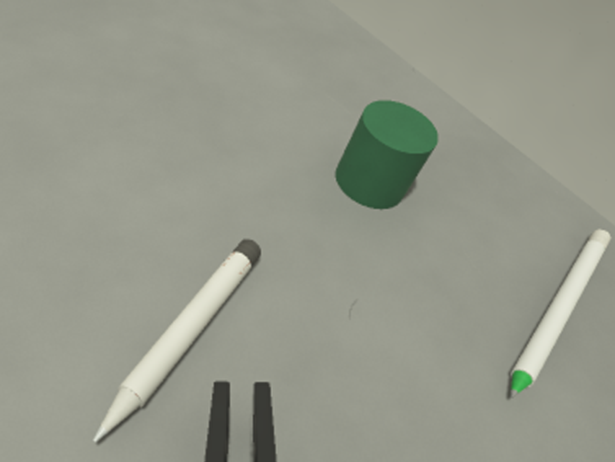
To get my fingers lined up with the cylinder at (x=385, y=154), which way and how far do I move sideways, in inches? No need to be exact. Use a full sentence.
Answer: Measured left/right from the fingertips, the cylinder at (x=385, y=154) sits 2 inches to the right.
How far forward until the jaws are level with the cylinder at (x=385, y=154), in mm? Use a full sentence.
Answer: The axial distance from the jaws to the cylinder at (x=385, y=154) is 73 millimeters.
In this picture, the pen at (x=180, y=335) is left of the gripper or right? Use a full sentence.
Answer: For alignment with the pen at (x=180, y=335), the direction of travel is left.
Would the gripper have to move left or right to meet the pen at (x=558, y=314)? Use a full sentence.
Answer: Horizontally, the pen at (x=558, y=314) is offset from the gripper to the right.
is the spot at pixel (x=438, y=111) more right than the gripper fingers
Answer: yes
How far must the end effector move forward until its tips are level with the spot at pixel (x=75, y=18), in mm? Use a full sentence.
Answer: In the gripper's forward direction, the gap from the tips to the spot at pixel (x=75, y=18) measures 151 millimeters.
